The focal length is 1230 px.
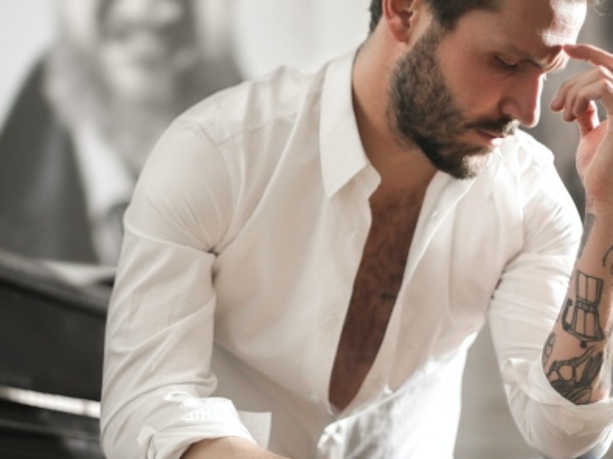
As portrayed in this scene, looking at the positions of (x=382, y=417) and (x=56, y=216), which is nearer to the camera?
(x=382, y=417)

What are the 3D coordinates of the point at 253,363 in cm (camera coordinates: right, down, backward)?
(-7, 17, -158)

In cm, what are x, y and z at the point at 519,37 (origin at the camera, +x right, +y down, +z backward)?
(25, -23, -147)

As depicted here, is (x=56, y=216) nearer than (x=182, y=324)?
No

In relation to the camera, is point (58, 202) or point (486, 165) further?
point (58, 202)

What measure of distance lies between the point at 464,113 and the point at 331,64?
24cm

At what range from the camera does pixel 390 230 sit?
64.1 inches

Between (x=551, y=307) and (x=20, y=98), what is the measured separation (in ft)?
5.61

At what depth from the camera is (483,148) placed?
1509 mm

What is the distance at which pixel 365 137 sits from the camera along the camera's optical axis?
5.31 feet

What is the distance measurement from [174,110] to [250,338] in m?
1.56

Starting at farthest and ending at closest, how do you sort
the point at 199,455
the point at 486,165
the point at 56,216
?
the point at 56,216 → the point at 486,165 → the point at 199,455

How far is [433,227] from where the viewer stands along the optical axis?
1.56m

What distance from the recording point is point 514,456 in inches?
134

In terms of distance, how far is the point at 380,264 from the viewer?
162 cm

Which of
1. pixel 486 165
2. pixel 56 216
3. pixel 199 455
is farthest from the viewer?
pixel 56 216

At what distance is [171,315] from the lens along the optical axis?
1.44m

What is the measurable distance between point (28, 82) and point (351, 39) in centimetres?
88

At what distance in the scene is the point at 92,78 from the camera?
117 inches

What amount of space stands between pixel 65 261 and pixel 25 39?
54 cm

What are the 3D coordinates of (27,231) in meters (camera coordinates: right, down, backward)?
(-0.66, 0.01, -2.90)

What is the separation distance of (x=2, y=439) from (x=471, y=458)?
2041 mm

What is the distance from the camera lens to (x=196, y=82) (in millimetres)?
3086
